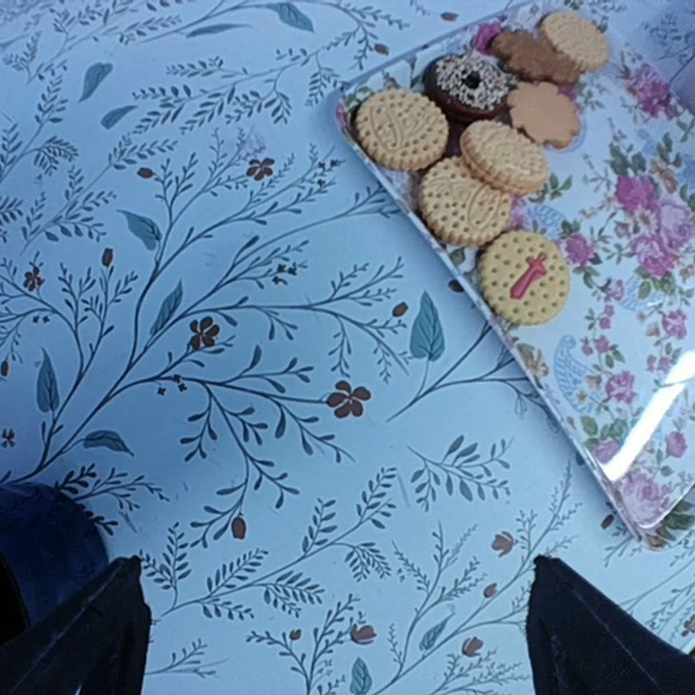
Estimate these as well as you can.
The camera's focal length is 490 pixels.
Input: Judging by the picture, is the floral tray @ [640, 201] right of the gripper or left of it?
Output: right
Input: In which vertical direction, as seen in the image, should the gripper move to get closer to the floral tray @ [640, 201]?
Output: up
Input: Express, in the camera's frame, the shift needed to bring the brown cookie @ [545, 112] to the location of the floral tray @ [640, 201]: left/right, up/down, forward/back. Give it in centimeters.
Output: right 6.3 centimetres, down 4.5 centimetres, forward 0.8 centimetres
